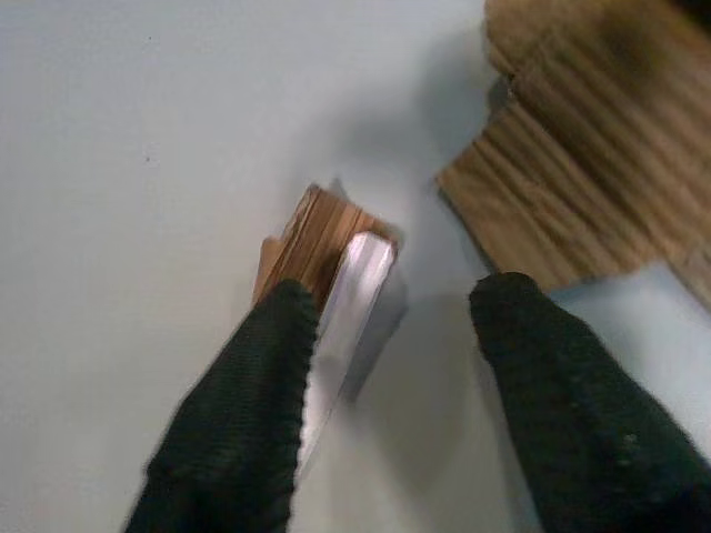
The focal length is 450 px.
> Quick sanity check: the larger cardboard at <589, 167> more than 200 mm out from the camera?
no
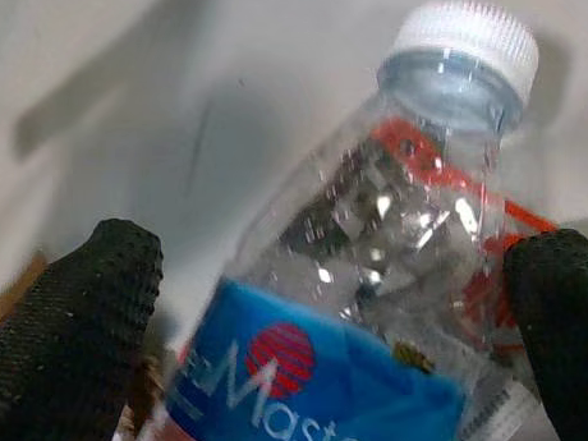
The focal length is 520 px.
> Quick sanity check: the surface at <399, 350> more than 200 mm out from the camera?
no
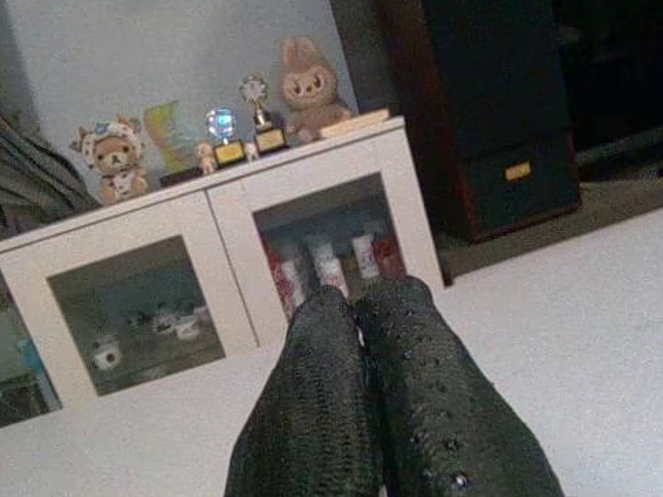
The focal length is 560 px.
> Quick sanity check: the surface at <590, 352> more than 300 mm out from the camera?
yes
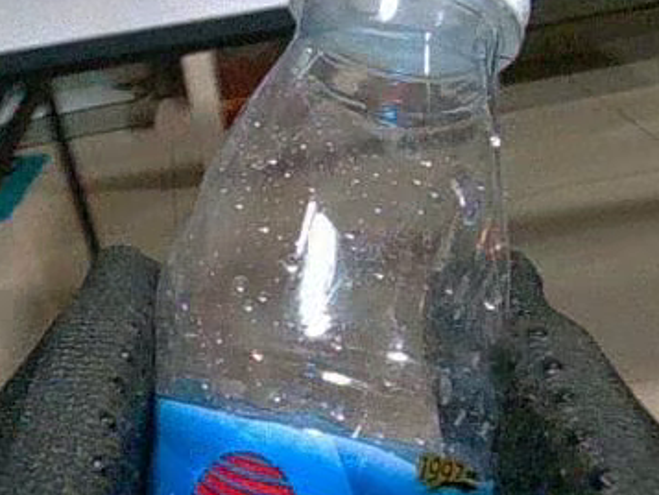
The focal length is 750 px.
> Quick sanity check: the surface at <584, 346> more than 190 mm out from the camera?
no
